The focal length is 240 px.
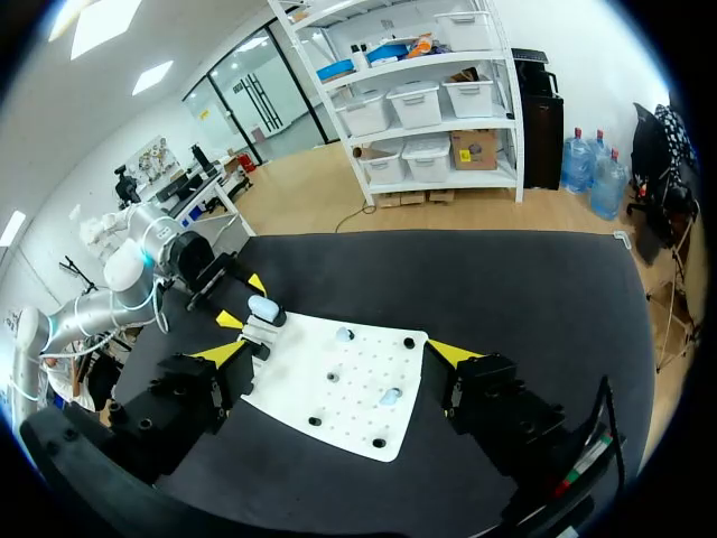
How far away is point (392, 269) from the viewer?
35.8cm

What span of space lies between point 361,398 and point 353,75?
4.949 ft

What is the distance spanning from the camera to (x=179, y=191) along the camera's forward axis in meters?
1.681

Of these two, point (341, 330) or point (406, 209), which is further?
point (406, 209)

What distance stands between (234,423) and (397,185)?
1.678 m

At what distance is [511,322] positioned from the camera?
227mm

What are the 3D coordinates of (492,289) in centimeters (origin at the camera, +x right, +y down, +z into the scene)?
(19.3, 3.6, 26.6)

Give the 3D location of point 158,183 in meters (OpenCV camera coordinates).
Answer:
(-3.344, -1.414, 3.109)

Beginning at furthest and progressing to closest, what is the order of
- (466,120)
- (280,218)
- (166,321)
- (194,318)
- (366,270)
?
(280,218) → (466,120) → (166,321) → (194,318) → (366,270)

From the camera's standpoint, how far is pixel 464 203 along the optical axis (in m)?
1.482

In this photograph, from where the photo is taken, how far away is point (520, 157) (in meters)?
1.070

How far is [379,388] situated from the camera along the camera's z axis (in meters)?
0.238

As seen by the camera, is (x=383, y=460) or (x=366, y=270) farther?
(x=366, y=270)

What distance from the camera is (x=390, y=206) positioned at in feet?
5.798

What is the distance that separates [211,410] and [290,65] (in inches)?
154.89

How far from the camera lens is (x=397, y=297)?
0.321 meters

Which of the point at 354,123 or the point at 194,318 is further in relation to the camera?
the point at 354,123

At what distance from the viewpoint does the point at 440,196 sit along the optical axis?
155.5 cm

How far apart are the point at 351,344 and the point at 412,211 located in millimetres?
1501

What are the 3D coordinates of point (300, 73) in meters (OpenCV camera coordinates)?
(-0.651, -2.792, 2.646)

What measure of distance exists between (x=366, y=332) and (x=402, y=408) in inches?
4.35

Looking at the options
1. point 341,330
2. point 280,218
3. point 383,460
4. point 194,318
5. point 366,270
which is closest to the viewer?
point 383,460

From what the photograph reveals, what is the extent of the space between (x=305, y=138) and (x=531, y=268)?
4.067 metres
